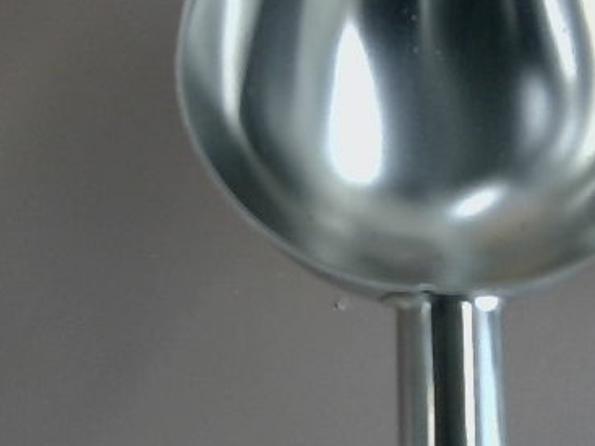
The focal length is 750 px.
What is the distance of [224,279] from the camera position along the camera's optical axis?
377mm

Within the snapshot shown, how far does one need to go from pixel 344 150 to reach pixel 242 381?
0.269m

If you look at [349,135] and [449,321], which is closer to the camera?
[449,321]

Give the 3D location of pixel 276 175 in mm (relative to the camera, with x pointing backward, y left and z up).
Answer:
(-134, 4, 8)

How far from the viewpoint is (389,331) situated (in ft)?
1.243

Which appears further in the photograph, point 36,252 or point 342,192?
point 36,252

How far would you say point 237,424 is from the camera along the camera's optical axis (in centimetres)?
38.5

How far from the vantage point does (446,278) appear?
0.393 feet

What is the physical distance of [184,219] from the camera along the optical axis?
37.4 cm

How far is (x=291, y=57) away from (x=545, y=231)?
0.181ft

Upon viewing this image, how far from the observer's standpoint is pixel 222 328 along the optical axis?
1.246 ft

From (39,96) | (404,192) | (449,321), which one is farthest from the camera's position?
(39,96)

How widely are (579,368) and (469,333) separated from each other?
12.16 inches

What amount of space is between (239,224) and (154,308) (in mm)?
59

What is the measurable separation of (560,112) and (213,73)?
63mm

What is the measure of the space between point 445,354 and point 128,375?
0.304 metres

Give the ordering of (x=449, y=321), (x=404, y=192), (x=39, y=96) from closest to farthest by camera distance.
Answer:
1. (x=449, y=321)
2. (x=404, y=192)
3. (x=39, y=96)

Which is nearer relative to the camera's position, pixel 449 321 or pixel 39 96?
pixel 449 321

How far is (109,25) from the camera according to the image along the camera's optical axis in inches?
14.36

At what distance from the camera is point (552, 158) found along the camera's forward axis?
0.423 ft

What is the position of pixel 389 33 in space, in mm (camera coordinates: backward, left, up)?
(-136, -17, 34)

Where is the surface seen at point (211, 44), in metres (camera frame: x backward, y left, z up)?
(-0.142, 0.016, 0.033)

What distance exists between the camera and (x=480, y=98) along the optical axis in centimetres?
13.1
